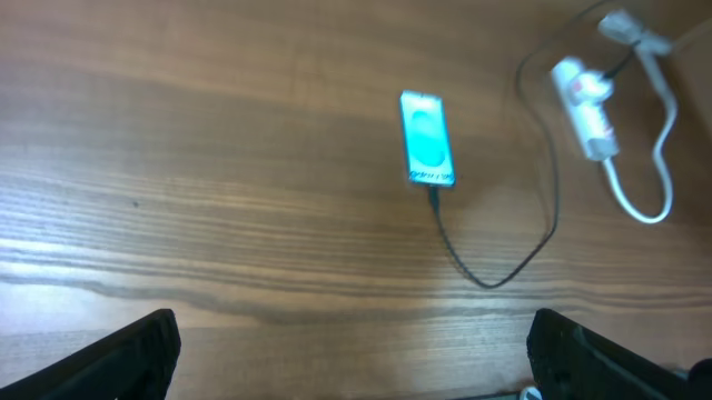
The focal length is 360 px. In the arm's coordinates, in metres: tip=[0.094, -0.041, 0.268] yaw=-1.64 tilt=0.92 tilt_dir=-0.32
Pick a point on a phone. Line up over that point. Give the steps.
Phone: at (428, 155)
Going straight down, the gripper lands at: (258, 352)
Error right in the image ~ 0.201 m
Error up in the image ~ 0.259 m
Image right, in the arm's axes = (cos(yaw), sin(yaw)) = (cos(-1.64), sin(-1.64)) = (-0.069, -0.998)
Image up, in the arm's axes = (-sin(yaw), cos(yaw)) = (0.998, -0.069)
Move = error right * image right + error up * image up = 0.201 * (-0.069, -0.998) + 0.259 * (0.998, -0.069) = (0.245, -0.218) m
New position = tip + move = (0.094, -0.041) + (0.245, -0.218) = (0.339, -0.259) m
Distance to move = sqrt(0.245**2 + (-0.218)**2) = 0.328 m
Lined up already (within 0.02 m)? 0.328 >= 0.02, so no
